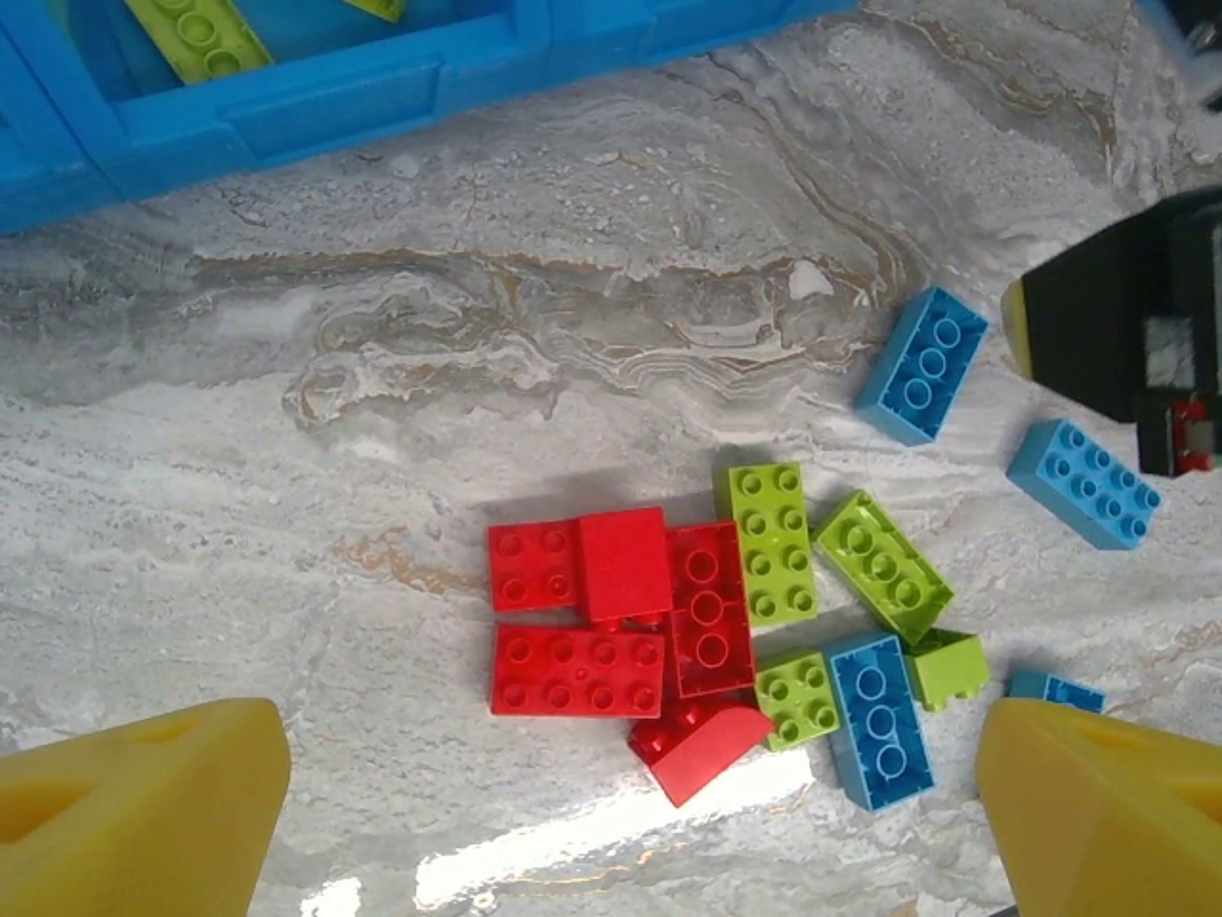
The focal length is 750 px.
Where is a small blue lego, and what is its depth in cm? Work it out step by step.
Position in the image: (881, 753)
Edge pixels: (850, 636), (892, 803)
Span in the image = sqrt((892 - 850)**2 + (803 - 636)**2) = 172 px
Physical span ~ 6.7 cm
Depth = focal length * physical span / span in the image = 750 * 6.7 / 172 = 29.2 cm
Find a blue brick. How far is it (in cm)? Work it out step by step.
Position in the image: (927, 358)
Edge pixels: (889, 434), (957, 300)
Span in the image = sqrt((957 - 889)**2 + (434 - 300)**2) = 150 px
Physical span ~ 6.7 cm
Depth = focal length * physical span / span in the image = 750 * 6.7 / 150 = 33.5 cm
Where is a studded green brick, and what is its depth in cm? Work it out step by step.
Position in the image: (791, 682)
Edge pixels: (783, 653), (805, 740)
Span in the image = sqrt((805 - 783)**2 + (740 - 653)**2) = 90 px
Physical span ~ 3.4 cm
Depth = focal length * physical span / span in the image = 750 * 3.4 / 90 = 28.3 cm
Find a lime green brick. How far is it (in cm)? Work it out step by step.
Position in the image: (760, 497)
Edge pixels: (755, 467), (777, 624)
Span in the image = sqrt((777 - 755)**2 + (624 - 467)**2) = 159 px
Physical span ~ 6.3 cm
Depth = focal length * physical span / span in the image = 750 * 6.3 / 159 = 29.7 cm
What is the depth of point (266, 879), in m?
0.262
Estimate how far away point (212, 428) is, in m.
0.274
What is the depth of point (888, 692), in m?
0.312
